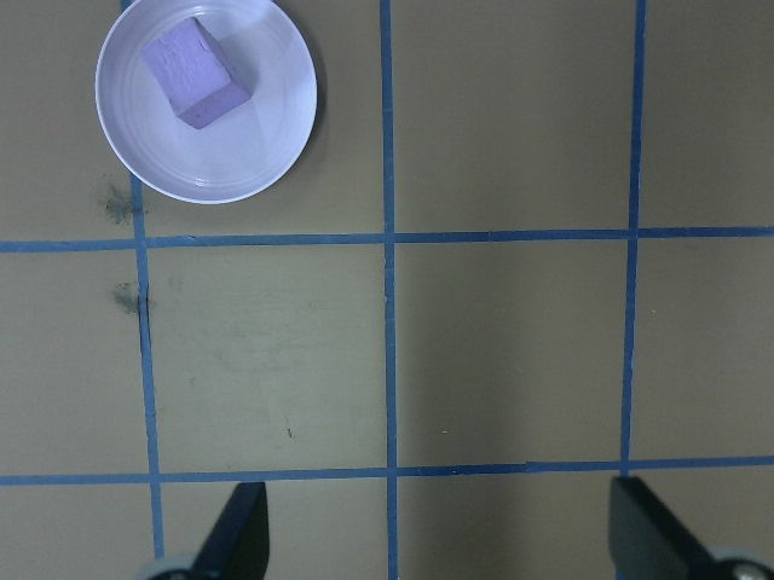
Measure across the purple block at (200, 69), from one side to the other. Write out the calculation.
Physical size ≈ 5.9 cm
Opposite edges: (164, 91), (224, 55)
Size in pixels = √((224 − 164)² + (91 − 55)²) = 70 px
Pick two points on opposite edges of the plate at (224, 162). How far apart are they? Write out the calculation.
Physical size ≈ 19.7 cm
Opposite edges: (97, 102), (316, 102)
Size in pixels = 316 − 97 = 219 px
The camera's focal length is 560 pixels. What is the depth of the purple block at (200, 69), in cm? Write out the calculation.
Distance from the camera = focal length × physical size / size in pixels = 560 × 5.9 / 70 = 47.2 cm
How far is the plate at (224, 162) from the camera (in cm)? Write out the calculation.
Distance from the camera = focal length × physical size / size in pixels = 560 × 19.7 / 219 = 50.4 cm
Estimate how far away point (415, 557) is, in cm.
58.3
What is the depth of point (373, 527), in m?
0.579
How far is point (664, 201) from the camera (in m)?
0.551
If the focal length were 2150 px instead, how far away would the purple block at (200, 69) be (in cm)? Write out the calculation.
Distance from the camera = focal length × physical size / size in pixels = 2150 × 5.9 / 70 = 181.2 cm
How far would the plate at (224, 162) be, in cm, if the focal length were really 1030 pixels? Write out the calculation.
Distance from the camera = focal length × physical size / size in pixels = 1030 × 19.7 / 219 = 92.7 cm
